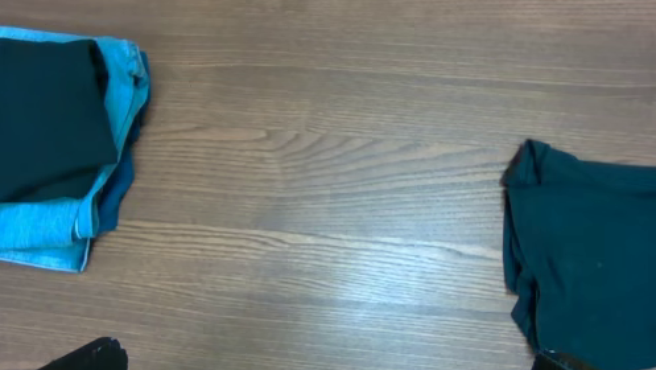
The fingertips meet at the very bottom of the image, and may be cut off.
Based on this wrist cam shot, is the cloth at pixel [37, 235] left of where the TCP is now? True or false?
True
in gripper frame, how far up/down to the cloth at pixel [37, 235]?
0.136 metres down.
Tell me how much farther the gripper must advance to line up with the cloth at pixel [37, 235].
Roughly 0.297 metres.
